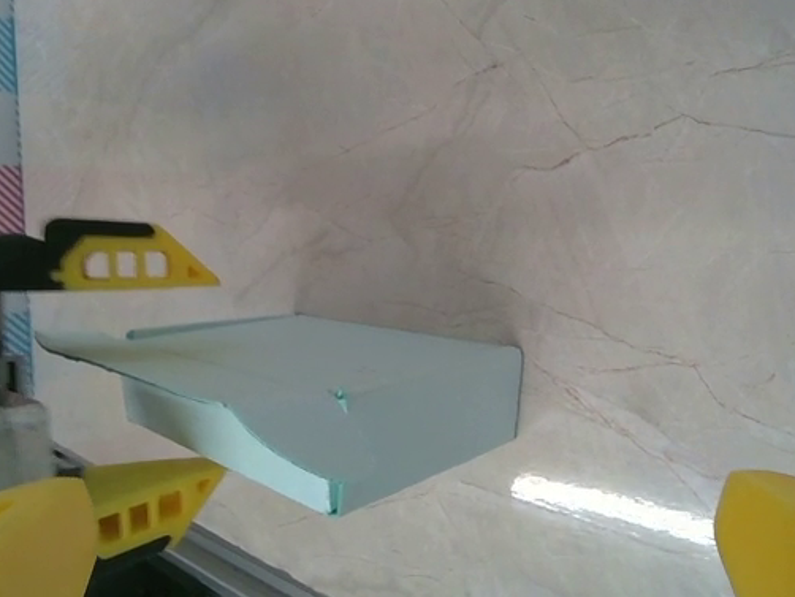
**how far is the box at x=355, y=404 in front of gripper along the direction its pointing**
~0.086m

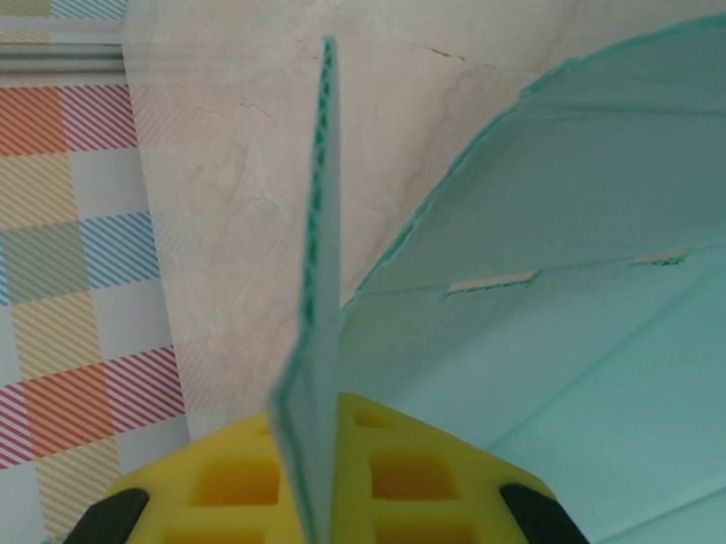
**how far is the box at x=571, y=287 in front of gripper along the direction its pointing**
~0.069m

